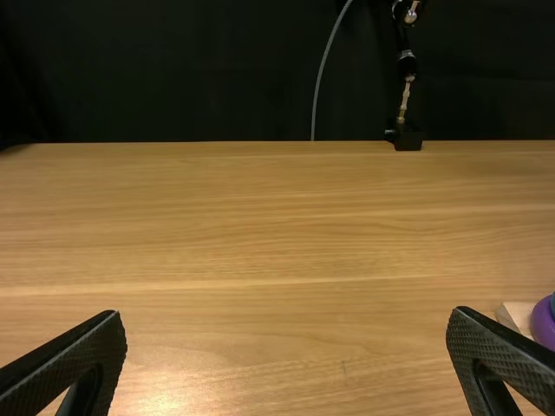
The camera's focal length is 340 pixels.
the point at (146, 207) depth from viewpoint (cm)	41
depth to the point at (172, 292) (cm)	30
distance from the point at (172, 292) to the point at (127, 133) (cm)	48
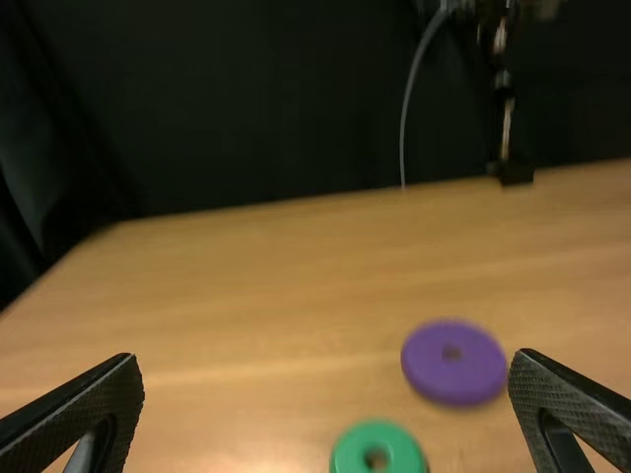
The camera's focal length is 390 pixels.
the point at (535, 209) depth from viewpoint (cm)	50
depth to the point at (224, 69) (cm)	63
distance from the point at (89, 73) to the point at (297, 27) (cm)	35
